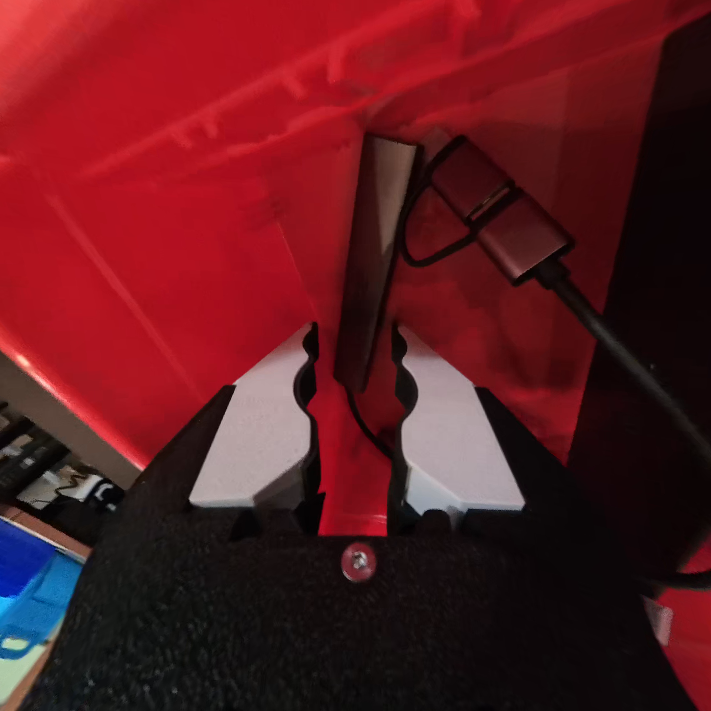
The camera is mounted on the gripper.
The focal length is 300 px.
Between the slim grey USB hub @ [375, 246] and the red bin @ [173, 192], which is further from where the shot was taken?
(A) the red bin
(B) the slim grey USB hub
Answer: (B)
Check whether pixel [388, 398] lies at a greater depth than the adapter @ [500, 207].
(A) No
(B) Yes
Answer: (B)
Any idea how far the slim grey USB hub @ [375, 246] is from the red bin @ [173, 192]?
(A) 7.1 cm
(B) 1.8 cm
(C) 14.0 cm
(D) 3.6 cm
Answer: (A)
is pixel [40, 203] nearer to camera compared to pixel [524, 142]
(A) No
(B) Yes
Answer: (B)
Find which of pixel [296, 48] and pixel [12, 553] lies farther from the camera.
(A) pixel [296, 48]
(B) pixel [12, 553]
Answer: (B)
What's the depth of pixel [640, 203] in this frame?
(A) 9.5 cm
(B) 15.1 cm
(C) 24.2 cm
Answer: (A)
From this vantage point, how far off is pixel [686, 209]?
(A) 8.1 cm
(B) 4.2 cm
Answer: (A)
